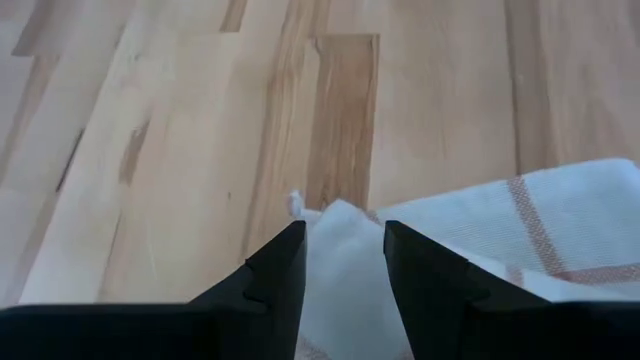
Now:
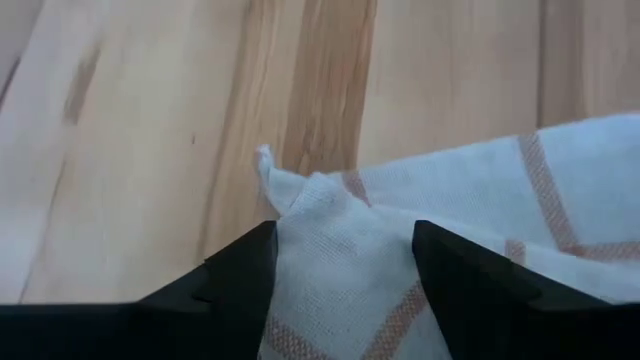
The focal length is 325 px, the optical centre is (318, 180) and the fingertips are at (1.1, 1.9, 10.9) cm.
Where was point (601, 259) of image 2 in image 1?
[585, 282]
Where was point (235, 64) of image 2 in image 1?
[262, 130]
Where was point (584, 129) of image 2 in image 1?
[562, 173]
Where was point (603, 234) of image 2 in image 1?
[585, 262]
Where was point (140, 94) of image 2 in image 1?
[183, 158]
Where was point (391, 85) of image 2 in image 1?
[393, 142]
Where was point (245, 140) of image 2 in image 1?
[273, 195]
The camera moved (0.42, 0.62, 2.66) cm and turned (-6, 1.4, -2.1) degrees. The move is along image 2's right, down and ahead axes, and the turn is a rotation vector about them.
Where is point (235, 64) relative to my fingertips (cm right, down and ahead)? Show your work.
Same point in image 1: (262, 130)
Lens distortion: small
Without the rotation = (262, 130) rotated by (6, -1.4, 2.1) degrees = (255, 92)
Shift in y = 92 - 64 = 28 px
Pixels from centre = 92 - 180 = -88 px
Depth = (focal length * move down - pixels from centre * move ahead) / shift = (325 * 0.62 - (-88) * 2.66) / 28 = (201.5 - (-234.08)) / 28 = 435.58 / 28 = 15.6 cm
Right of the camera = (x - centre x) * depth / focal length = (235 - 318) * 15.6 / 325 = -4.0 cm
Down from the camera = (y - centre y) * depth / focal length = (64 - 180) * 15.6 / 325 = -5.6 cm
From the fingertips = (right, down, depth) - fingertips = (-4.0, -5.6, 15.6) - (1.1, 1.9, 10.9) = (-5.1, -7.5, 4.7) cm
Between the fingers? no
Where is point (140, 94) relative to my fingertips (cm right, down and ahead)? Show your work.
Same point in image 1: (183, 158)
Lens distortion: small
Without the rotation = (183, 158) rotated by (6, -1.4, 2.1) degrees = (173, 118)
Shift in x = 173 - 140 = 33 px
Pixels from centre = 173 - 318 = -145 px
Depth = (focal length * move right - pixels from centre * move ahead) / shift = (325 * 0.42 - (-145) * 2.66) / 33 = (136.5 - (-385.7)) / 33 = 522.2 / 33 = 15.8 cm
Right of the camera = (x - centre x) * depth / focal length = (140 - 318) * 15.8 / 325 = -8.7 cm
Down from the camera = (y - centre y) * depth / focal length = (94 - 180) * 15.8 / 325 = -4.2 cm
From the fingertips = (right, down, depth) - fingertips = (-8.7, -4.2, 15.8) - (1.1, 1.9, 10.9) = (-9.8, -6.1, 4.9) cm
Between the fingers? no
